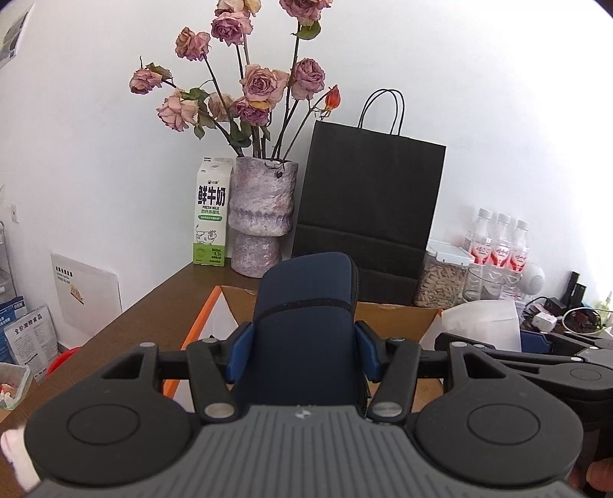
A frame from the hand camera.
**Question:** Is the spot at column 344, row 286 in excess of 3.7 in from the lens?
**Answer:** yes

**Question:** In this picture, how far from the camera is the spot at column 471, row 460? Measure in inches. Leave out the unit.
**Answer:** 1.5

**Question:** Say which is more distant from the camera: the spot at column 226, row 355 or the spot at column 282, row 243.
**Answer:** spot at column 282, row 243

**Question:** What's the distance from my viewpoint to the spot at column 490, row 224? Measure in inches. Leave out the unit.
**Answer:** 21.8

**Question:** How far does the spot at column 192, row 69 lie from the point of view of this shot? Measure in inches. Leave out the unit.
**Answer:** 22.2

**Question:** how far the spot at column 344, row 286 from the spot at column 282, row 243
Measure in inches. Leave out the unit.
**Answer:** 18.3

